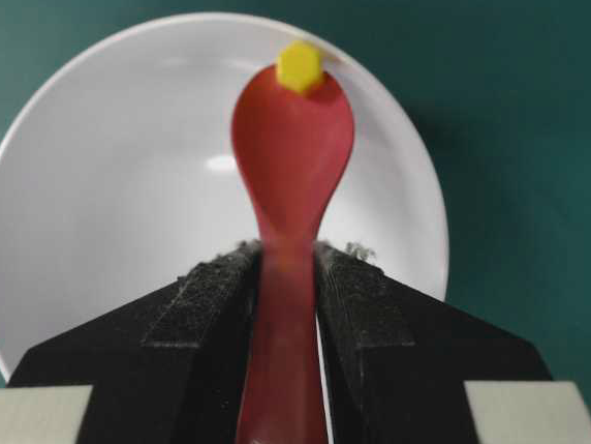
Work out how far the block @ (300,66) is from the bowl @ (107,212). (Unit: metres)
The distance is about 0.110 metres.
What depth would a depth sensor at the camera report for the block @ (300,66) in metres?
Maybe 0.185 metres.
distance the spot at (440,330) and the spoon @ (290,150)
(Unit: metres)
Roughly 0.090 metres.
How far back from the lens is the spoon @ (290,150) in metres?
Maybe 0.172 metres.
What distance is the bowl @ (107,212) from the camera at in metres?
0.257 metres or so.
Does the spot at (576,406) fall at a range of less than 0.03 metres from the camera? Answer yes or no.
no
